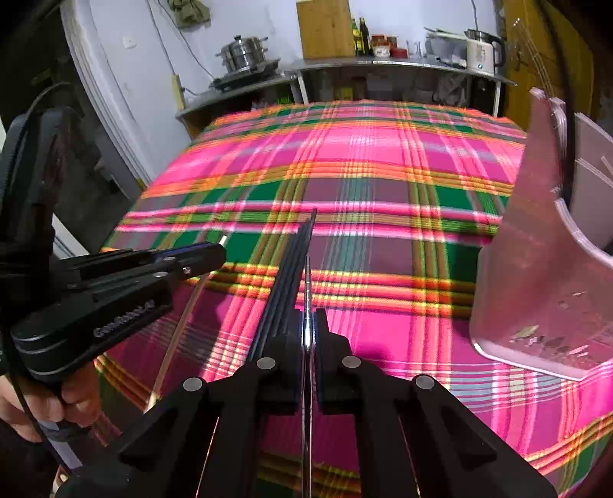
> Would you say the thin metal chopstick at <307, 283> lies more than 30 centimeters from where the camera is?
no
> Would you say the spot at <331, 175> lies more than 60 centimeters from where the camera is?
no
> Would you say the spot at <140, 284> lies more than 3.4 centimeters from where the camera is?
yes
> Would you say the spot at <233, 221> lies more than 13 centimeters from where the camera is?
yes
